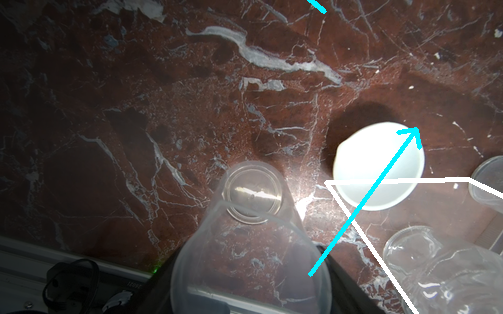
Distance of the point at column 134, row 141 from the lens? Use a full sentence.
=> The range from the camera to the point at column 134, row 141 is 159 millimeters.
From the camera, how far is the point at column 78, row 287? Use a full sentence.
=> The camera's distance to the point at column 78, row 287 comes out to 189 millimeters.
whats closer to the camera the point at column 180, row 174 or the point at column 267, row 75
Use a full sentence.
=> Between the point at column 180, row 174 and the point at column 267, row 75, the one that comes first in depth is the point at column 267, row 75.
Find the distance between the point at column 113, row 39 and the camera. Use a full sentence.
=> The estimated depth of the point at column 113, row 39 from the camera is 139 millimeters.
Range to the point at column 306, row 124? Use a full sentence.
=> Along the camera's viewing axis, the point at column 306, row 124 is 150 millimeters out.
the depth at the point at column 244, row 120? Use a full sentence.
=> The z-distance from the camera to the point at column 244, row 120 is 151 millimeters.
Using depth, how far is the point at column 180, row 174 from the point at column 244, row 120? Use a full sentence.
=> The segment joining the point at column 180, row 174 and the point at column 244, row 120 has a length of 77 millimeters.
